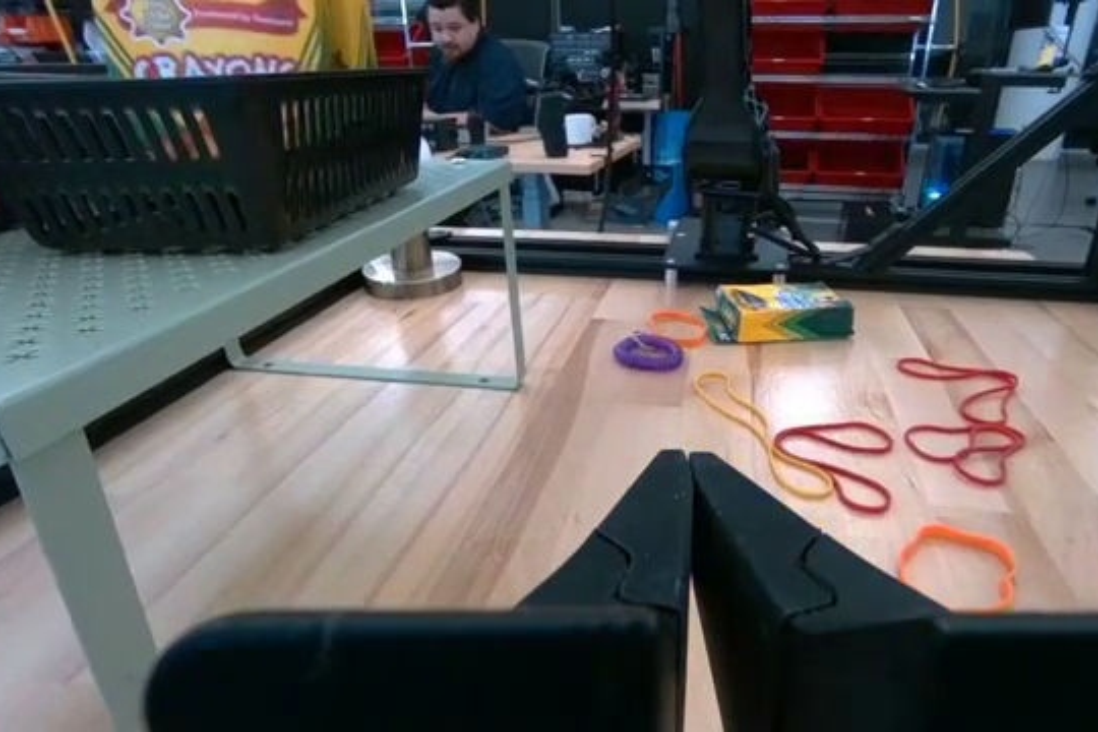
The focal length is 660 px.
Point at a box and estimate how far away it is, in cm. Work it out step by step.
Position in the image: (771, 314)
Endpoints: (716, 314), (852, 311)
Apparent size = √((852 - 716)² + (314 - 311)²) = 136 px
Real size ≈ 10.9 cm
Distance from the camera = focal length × real size / apparent size = 660 × 10.9 / 136 = 52.9 cm
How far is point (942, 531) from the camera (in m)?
0.316
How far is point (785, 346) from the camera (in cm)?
52.2
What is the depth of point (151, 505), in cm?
33.8
